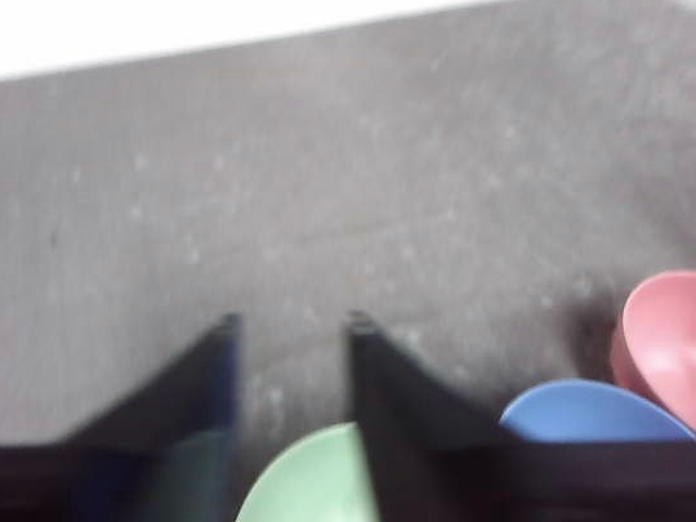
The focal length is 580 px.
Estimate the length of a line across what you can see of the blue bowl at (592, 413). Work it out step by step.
Physical span ≈ 10.1 cm
Opposite edges: (503, 411), (667, 411)
Span in the image = 667 − 503 = 164 px
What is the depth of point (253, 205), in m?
0.596
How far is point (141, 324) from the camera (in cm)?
49.2
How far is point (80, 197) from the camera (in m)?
0.596
